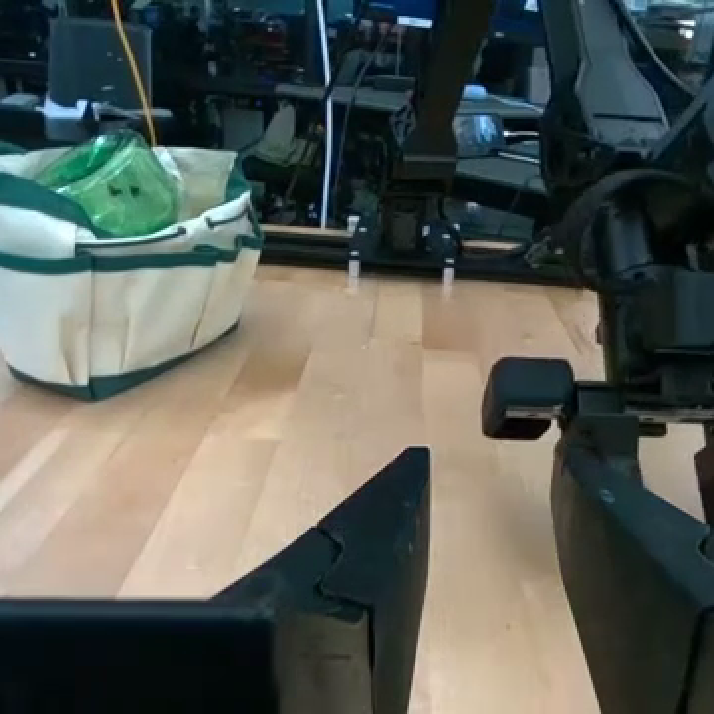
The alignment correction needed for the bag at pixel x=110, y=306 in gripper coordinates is 220mm to the left and 52mm down.
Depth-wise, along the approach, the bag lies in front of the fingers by 307mm.
